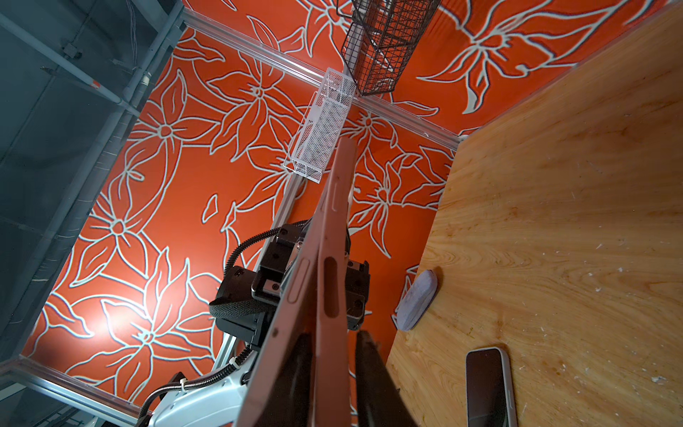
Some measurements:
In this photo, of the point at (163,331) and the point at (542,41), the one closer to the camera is the point at (542,41).
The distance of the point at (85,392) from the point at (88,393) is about 7 mm.
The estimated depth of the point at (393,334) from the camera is 716 mm.
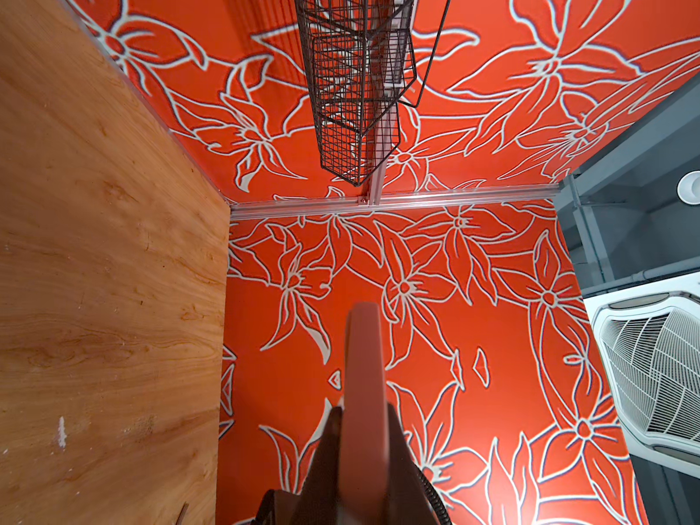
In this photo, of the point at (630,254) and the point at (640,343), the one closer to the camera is the point at (640,343).
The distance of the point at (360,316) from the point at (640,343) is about 2434 mm.
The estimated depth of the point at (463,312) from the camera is 780 mm.
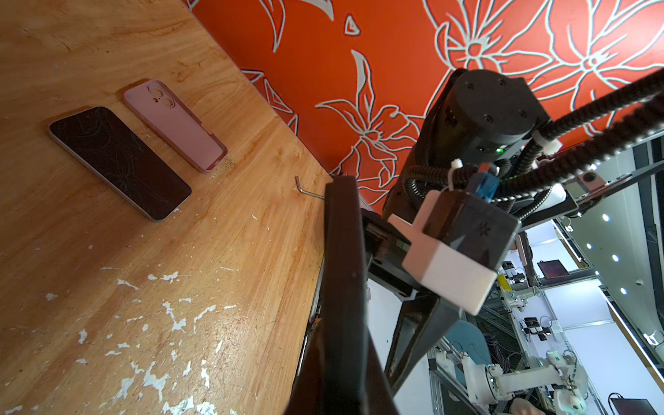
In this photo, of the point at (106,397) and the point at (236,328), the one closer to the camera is the point at (106,397).
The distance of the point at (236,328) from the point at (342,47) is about 594 mm.
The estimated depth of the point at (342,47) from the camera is 585 mm.
